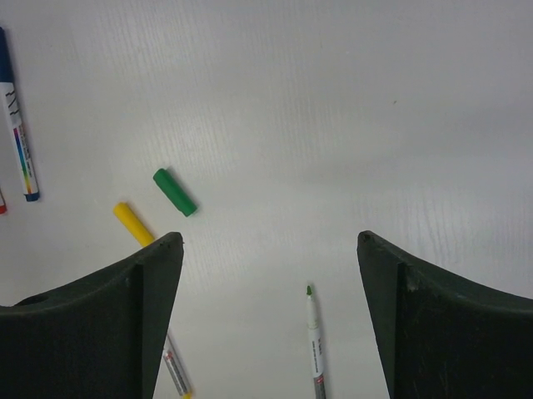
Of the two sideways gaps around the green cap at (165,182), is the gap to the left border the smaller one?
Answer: yes
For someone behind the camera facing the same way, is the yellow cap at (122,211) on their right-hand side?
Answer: no
